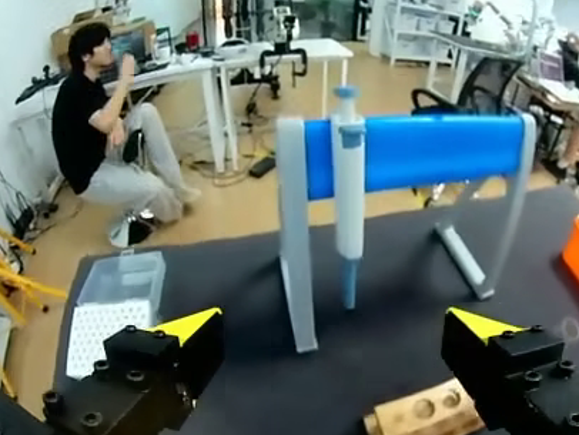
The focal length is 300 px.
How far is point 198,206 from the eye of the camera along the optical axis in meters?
1.75

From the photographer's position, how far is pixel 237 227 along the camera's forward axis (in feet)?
5.29

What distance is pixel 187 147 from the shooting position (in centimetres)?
226.0

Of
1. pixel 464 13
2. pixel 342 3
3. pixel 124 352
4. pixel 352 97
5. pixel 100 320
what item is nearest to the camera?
pixel 124 352

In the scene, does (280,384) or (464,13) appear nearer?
(280,384)

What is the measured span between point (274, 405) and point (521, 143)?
1.410 ft

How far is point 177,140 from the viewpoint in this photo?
235.7 centimetres

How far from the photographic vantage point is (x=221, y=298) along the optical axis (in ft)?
1.41

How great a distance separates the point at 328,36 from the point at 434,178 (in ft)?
18.71

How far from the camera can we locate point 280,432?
0.948 feet

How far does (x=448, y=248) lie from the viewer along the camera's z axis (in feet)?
1.53

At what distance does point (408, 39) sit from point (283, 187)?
15.148 ft

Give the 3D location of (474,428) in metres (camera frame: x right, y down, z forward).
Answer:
(0.208, 0.261, 0.248)

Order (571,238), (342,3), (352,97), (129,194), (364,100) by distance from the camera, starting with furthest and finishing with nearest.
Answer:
1. (342,3)
2. (364,100)
3. (129,194)
4. (571,238)
5. (352,97)

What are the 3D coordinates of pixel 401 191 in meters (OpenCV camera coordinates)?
(0.680, -0.154, 1.757)

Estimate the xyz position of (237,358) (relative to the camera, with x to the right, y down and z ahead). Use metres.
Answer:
(-0.072, 0.183, 0.361)

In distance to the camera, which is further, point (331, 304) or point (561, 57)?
point (561, 57)

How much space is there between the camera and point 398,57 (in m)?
3.86

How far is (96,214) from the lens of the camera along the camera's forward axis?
1745 mm

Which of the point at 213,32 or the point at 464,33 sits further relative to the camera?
the point at 213,32

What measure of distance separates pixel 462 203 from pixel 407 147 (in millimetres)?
247

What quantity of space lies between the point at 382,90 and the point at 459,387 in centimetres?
334.0

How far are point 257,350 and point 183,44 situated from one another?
5.42 meters
